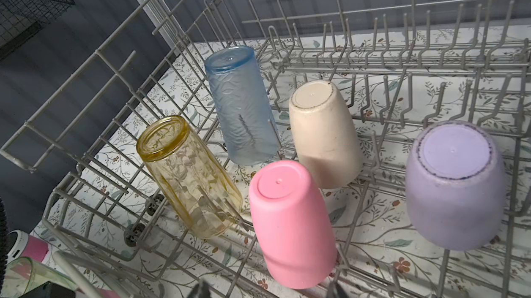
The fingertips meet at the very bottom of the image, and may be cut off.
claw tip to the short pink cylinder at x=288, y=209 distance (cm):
15
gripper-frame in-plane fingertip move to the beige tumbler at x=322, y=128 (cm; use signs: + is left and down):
[-6, 4]
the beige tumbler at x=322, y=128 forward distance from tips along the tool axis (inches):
8
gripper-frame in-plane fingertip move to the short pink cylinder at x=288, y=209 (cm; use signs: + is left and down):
[-2, 7]
